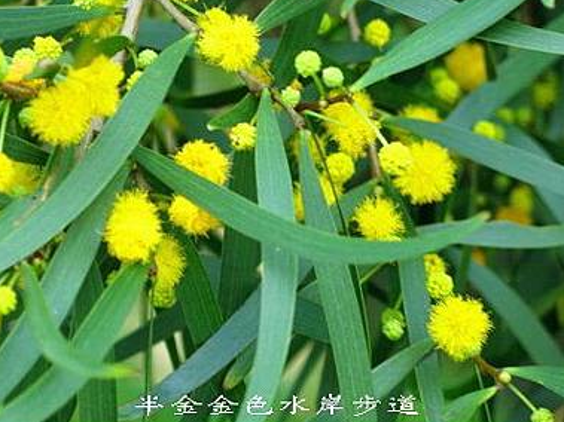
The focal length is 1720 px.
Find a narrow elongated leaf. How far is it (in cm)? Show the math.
Pixel: (286, 228)
Edge pixels: (137, 159), (459, 239)
Apparent size = √((459 − 137)² + (239 − 159)²) = 332 px
Physical size ≈ 5.3 cm
Distance from the camera = focal length × physical size ÷ apparent size = 1720 × 5.3 ÷ 332 = 27.5 cm
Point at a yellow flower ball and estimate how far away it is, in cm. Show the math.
Pixel: (133, 226)
Edge pixels: (130, 260), (136, 189)
Apparent size = √((136 − 130)² + (260 − 189)²) = 71 px
Physical size ≈ 1.2 cm
Distance from the camera = focal length × physical size ÷ apparent size = 1720 × 1.2 ÷ 71 = 29.1 cm
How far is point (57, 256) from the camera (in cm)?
27.9
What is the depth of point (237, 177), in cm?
31.2
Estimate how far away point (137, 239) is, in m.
0.28
